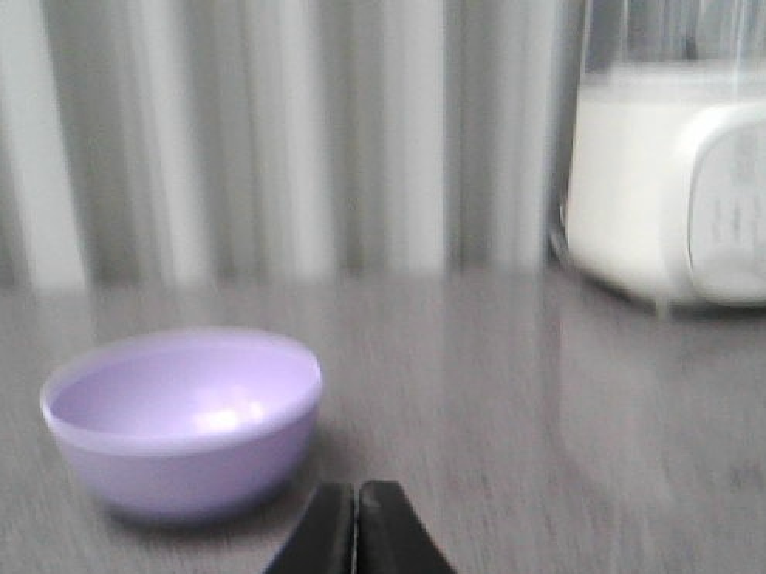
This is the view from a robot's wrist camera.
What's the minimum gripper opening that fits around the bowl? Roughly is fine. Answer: I'd put it at 116 mm.
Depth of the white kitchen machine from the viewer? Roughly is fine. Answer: Around 573 mm.
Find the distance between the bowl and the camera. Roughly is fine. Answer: Estimated at 426 mm.
